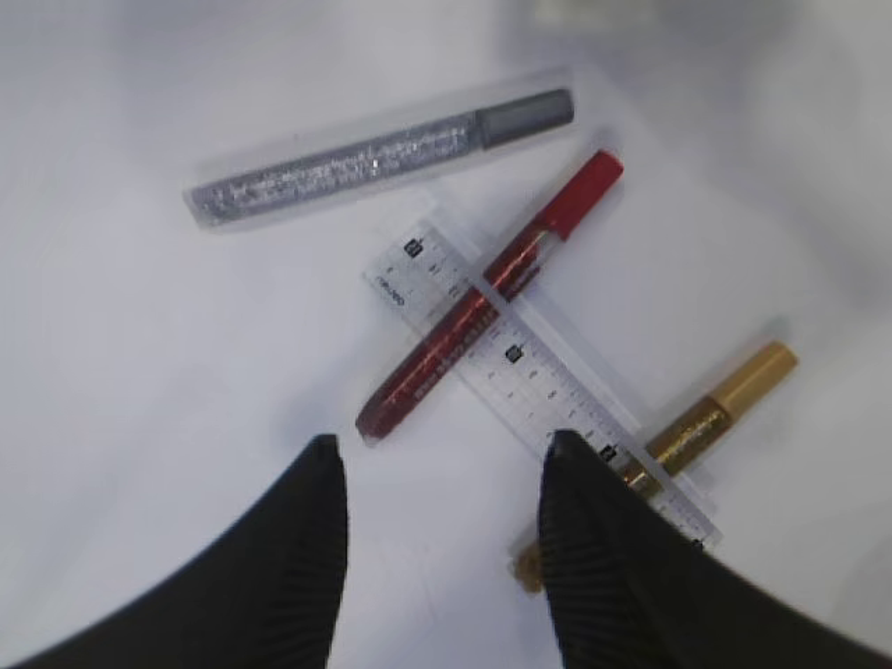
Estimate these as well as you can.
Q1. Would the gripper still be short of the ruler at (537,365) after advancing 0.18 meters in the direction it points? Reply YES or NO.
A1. NO

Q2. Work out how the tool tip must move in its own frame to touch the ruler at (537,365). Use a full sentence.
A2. The gripper should go 36 millimeters to the right, 49 millimeters down and 117 millimeters forward.

